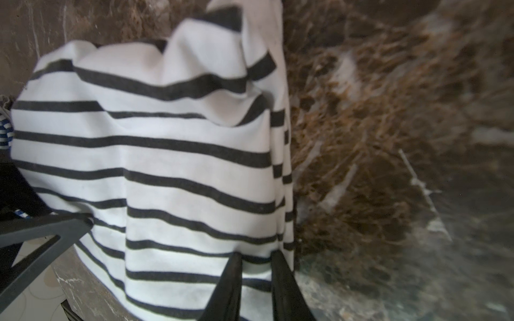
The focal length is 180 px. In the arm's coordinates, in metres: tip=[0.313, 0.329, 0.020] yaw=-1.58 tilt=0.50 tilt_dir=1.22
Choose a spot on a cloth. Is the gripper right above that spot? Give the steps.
Cloth: pixel (150, 143)
Going straight down, the gripper lands at: (257, 261)
Error right in the picture ≈ -0.050 m
Error up in the picture ≈ 0.058 m
Picture right, in the arm's axes = (cos(yaw), sin(yaw)) = (cos(-1.58), sin(-1.58)) = (-0.009, -1.000)
Picture up, in the arm's axes = (-sin(yaw), cos(yaw)) = (1.000, -0.009)
Move = error right × picture right + error up × picture up = -0.050 × (-0.009, -1.000) + 0.058 × (1.000, -0.009) = (0.058, 0.049) m
New position = tip + move = (0.313, 0.329) + (0.058, 0.049) = (0.371, 0.378) m
Length of the move = √(0.058² + 0.049²) = 0.076 m
Lined up (within 0.02 m)? 0.076 ≥ 0.02, so no
